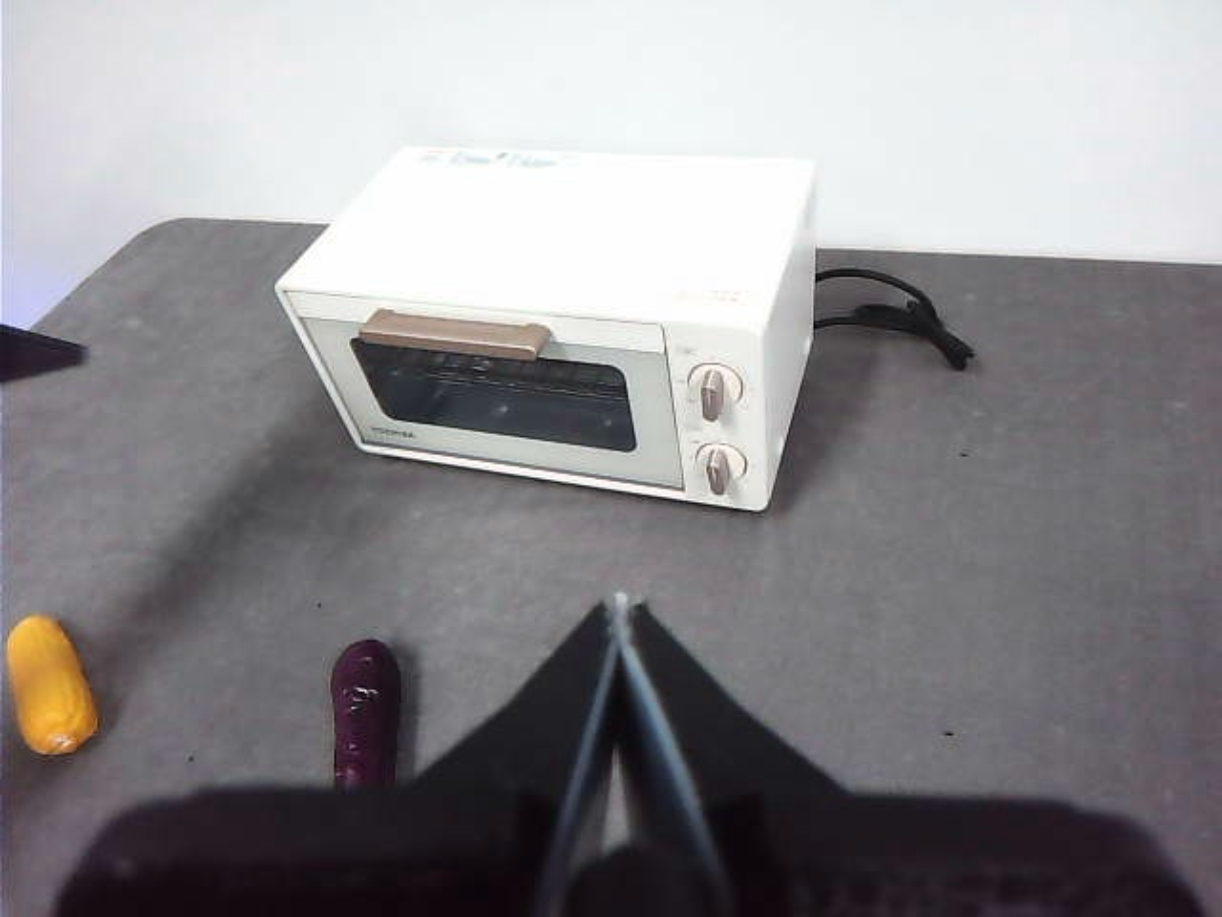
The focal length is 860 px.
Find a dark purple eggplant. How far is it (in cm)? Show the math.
Pixel: (367, 682)
Endpoints: (335, 714), (398, 714)
Size in pixels = 398 - 335 = 63 px
Physical size ≈ 4.0 cm
Distance = focal length × physical size / size in pixels = 860 × 4.0 / 63 = 54.6 cm
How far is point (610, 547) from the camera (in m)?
0.681
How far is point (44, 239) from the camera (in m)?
1.241
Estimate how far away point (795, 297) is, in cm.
63.2
